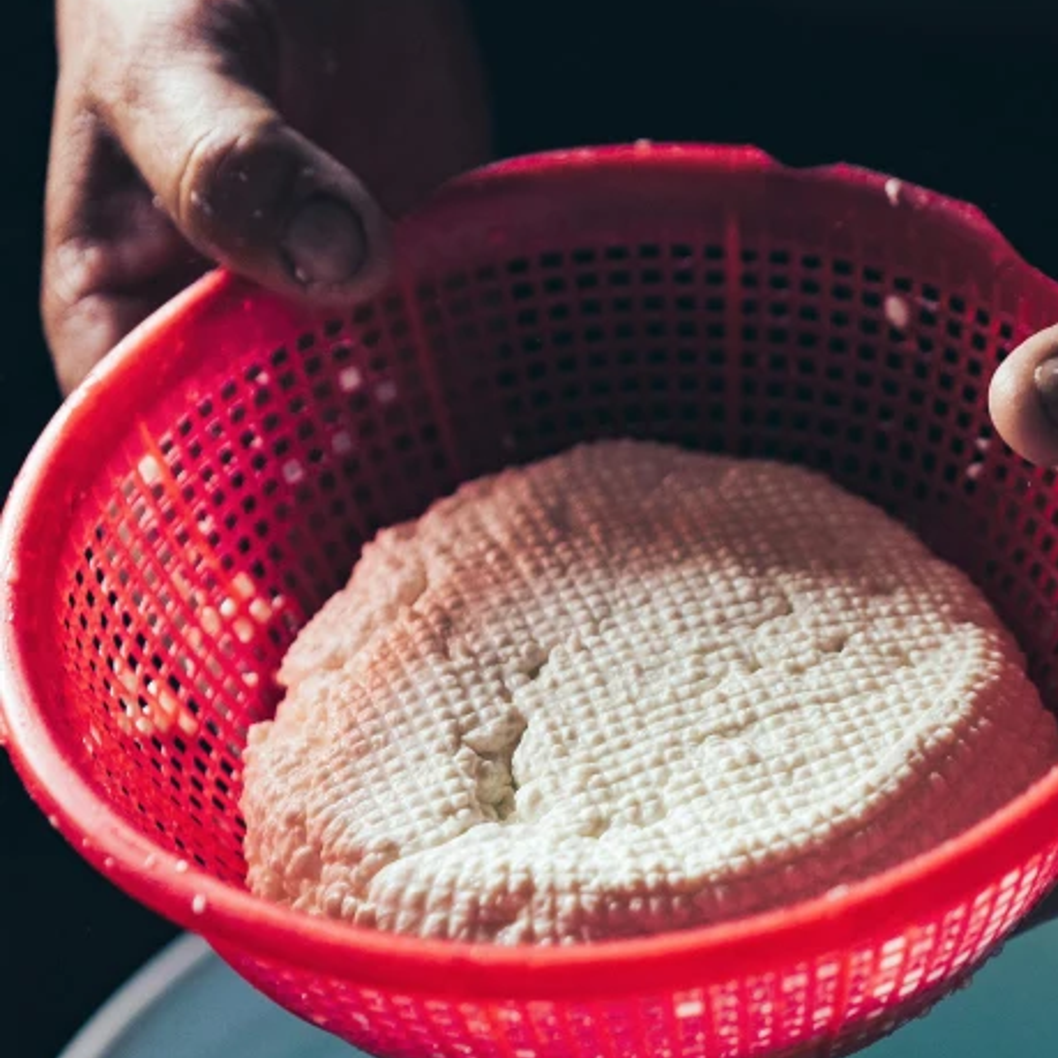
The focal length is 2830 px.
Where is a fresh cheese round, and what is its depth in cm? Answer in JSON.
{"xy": [632, 706], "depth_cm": 46.7}
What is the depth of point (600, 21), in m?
0.637
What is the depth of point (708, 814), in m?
0.442
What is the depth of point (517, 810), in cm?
45.5
